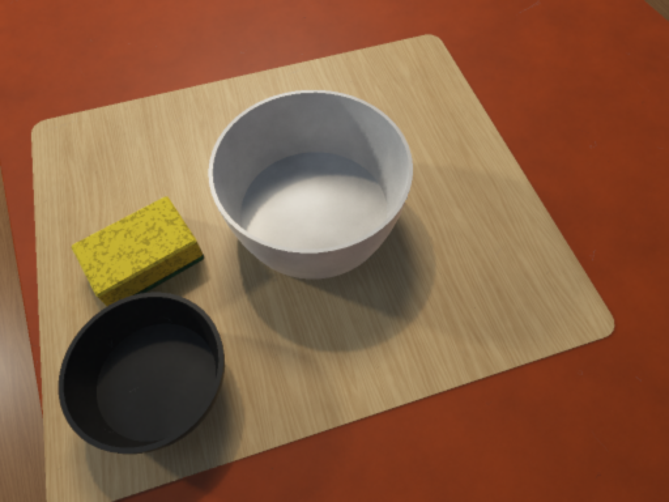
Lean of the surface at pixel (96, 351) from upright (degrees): 19
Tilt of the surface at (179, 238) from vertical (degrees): 89
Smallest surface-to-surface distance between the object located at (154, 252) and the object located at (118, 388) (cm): 1.9
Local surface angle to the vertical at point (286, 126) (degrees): 11
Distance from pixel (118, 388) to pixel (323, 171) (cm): 25.1
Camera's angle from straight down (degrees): 29
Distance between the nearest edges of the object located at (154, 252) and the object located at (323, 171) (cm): 2.9
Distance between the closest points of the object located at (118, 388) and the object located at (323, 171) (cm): 5.8
